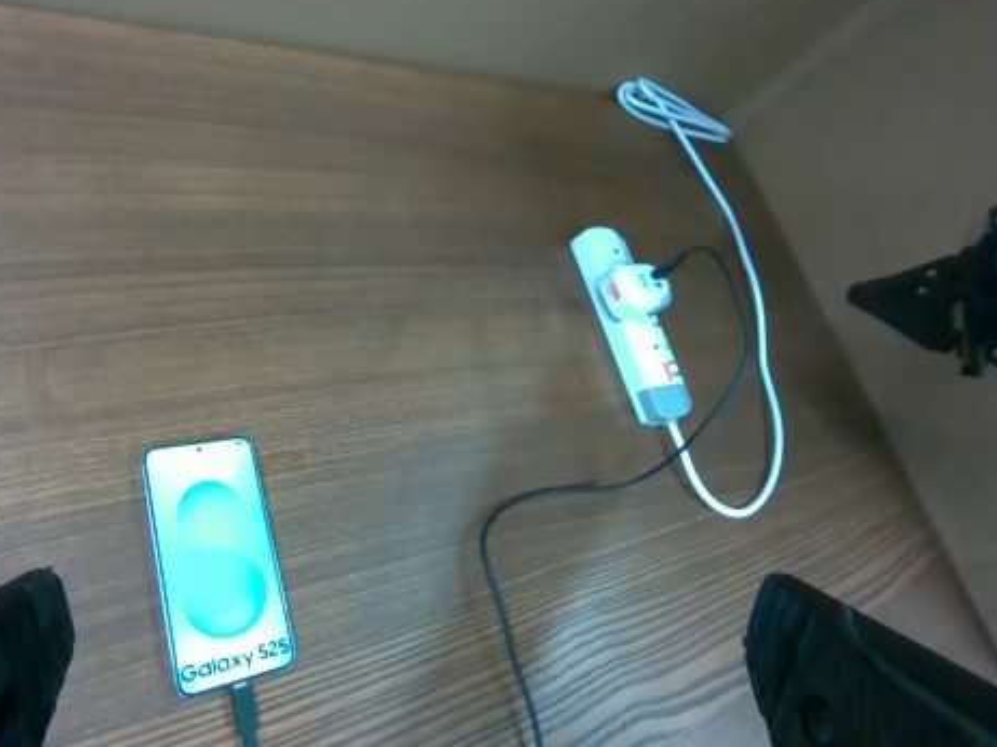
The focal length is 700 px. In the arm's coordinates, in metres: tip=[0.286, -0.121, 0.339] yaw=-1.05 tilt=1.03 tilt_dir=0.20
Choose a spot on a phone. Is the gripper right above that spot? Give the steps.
Phone: at (229, 631)
Going straight down, the gripper lands at: (114, 697)
Gap right in the picture ≈ 0.056 m
Gap up in the picture ≈ 0.038 m
Picture right, in the arm's axes = (cos(yaw), sin(yaw)) = (cos(-1.05), sin(-1.05)) = (0.498, -0.867)
Picture up, in the arm's axes = (-sin(yaw), cos(yaw)) = (0.867, 0.498)
Move = gap right · picture right + gap up · picture up = 0.056 · (0.498, -0.867) + 0.038 · (0.867, 0.498) = (0.061, -0.030) m
Target = tip + move = (0.286, -0.121) + (0.061, -0.030) = (0.347, -0.151) m
Distance to move = √(0.061² + (-0.030)²) = 0.068 m
Lined up (within 0.02 m)? 0.068 ≥ 0.02, so no
